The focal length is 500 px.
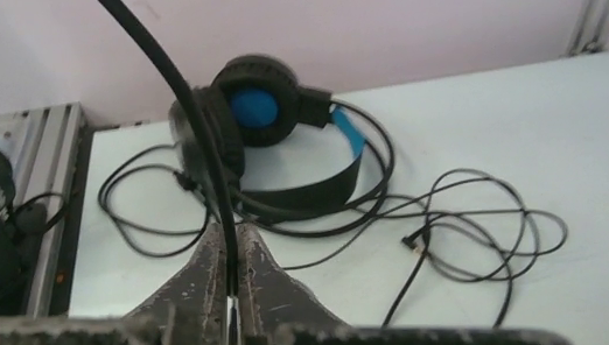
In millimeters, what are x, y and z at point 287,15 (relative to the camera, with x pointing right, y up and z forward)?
(-24, 202, 652)

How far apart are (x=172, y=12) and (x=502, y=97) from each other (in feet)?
1.357

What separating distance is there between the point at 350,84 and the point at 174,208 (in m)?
0.355

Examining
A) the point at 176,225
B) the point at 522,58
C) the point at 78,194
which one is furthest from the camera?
the point at 522,58

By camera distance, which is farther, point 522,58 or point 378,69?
point 522,58

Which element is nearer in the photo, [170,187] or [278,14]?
[170,187]

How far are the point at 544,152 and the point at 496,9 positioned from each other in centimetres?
26.6

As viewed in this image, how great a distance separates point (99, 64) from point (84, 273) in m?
0.316

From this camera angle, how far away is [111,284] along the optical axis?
1.364 ft

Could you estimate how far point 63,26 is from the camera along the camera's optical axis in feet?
1.918

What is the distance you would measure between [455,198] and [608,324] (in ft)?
0.511

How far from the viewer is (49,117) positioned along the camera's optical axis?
0.624m

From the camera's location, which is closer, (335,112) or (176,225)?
(176,225)

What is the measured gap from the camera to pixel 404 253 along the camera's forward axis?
0.444 m

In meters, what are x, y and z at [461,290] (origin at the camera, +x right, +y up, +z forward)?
(0.121, -0.093, 0.414)

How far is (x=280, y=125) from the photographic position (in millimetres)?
545

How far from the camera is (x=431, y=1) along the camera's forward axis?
69.2cm

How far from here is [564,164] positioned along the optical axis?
0.534 meters

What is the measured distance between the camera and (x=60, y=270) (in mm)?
427

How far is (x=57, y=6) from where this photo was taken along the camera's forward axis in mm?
569

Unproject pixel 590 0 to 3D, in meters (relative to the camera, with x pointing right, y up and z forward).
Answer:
(0.388, 0.236, 0.746)

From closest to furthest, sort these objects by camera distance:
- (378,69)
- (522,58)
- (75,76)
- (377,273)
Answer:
(377,273), (75,76), (378,69), (522,58)

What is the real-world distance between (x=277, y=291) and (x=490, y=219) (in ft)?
1.373
